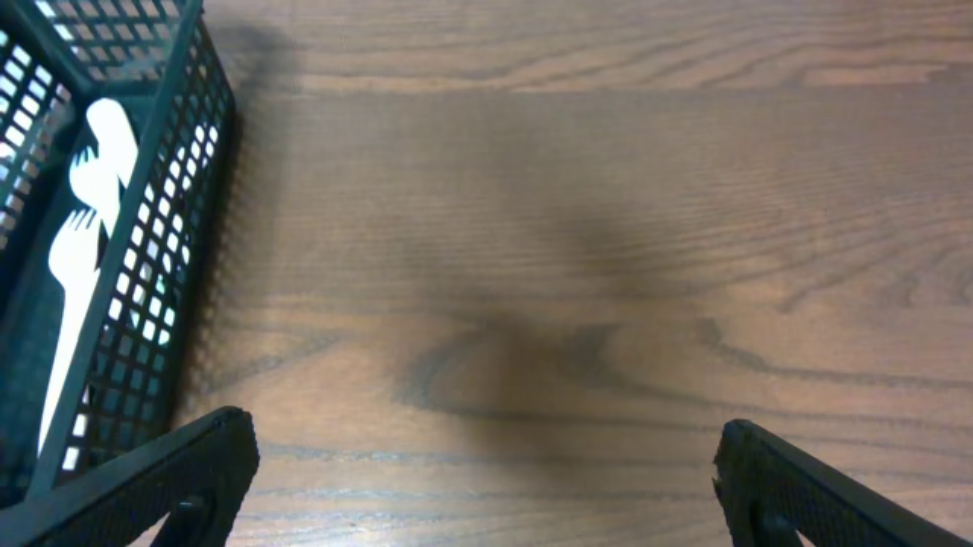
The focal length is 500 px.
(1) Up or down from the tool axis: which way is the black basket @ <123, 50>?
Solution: Up
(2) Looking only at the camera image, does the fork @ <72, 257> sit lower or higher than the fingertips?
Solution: Higher
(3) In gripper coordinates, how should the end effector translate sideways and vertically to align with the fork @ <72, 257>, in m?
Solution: 0.24 m left / 0.04 m down
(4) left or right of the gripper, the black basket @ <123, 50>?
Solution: Left
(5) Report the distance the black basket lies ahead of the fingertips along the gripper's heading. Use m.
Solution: 0.28 m
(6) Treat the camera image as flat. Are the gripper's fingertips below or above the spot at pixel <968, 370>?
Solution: Below
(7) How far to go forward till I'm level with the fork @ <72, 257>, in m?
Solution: 0.19 m
